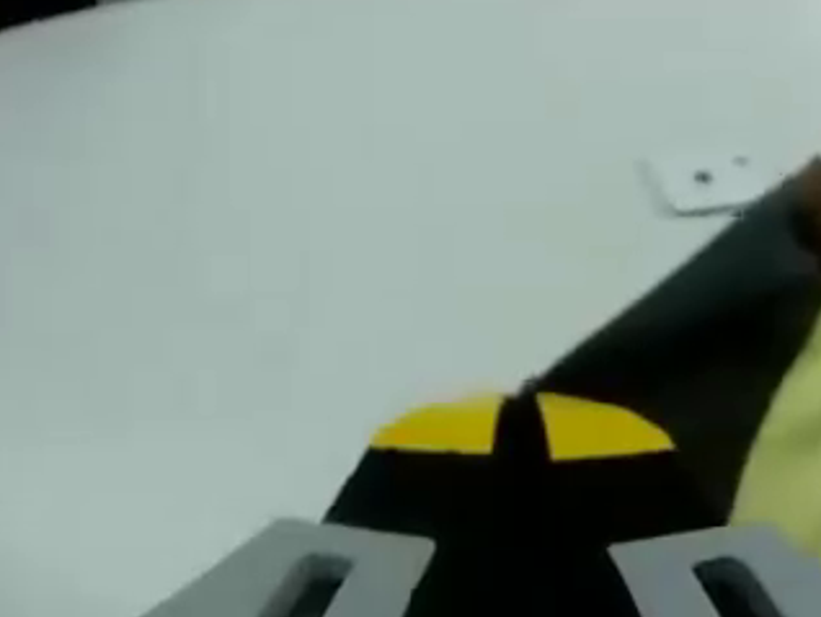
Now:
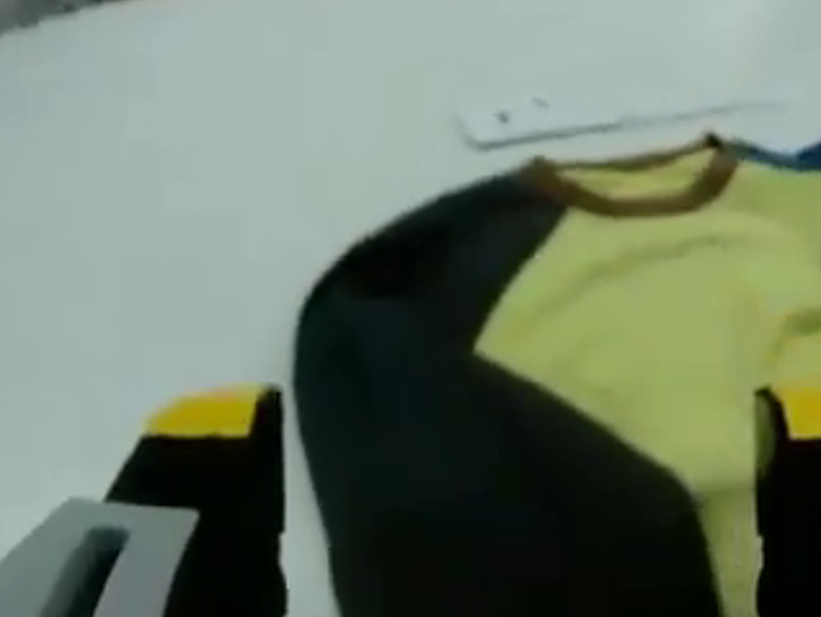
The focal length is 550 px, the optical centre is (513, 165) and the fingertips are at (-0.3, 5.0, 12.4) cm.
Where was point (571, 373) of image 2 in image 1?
out of view
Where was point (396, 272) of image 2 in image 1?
[625, 384]
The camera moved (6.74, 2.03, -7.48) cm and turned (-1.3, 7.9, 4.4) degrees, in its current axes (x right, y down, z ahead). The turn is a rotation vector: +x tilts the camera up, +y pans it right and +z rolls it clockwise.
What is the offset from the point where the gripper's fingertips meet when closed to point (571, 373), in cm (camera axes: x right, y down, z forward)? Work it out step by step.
Same point in image 1: out of view, so can't triangulate
Depth ≈ 20.7 cm
Right of the camera ≈ 2.3 cm
Down from the camera ≈ 8.3 cm
From the fingertips = (right, down, depth) − fingertips = (2.3, 8.3, 20.7) − (-0.3, 5.0, 12.4) = (2.6, 3.3, 8.3) cm
Would closing now pinch that exact spot? no
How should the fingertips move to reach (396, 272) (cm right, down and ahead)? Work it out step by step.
Same point in image 1: (625, 384)
Lens distortion: significant, but it mostly cancels in the depth
Corrected for the turn = (625, 384) rotated by (1.3, -7.9, -4.4) degrees = (563, 359)
Disparity in x = 563 − 396 = 167 px
Pixels from centre = 563 − 513 = 50 px
Depth = (focal length × move right − pixels from centre × move ahead) ÷ disparity = (550 × 6.74 − 50 × (-7.48)) ÷ 167 = (3707 − (-374)) ÷ 167 = 4081 ÷ 167 = 24.4 cm
Right of the camera ≈ -5.4 cm
Down from the camera ≈ 4.9 cm
From the fingertips = (right, down, depth) − fingertips = (-5.4, 4.9, 24.4) − (-0.3, 5.0, 12.4) = (-5.1, -0.1, 12.0) cm
Would closing now pinch that exact spot? no
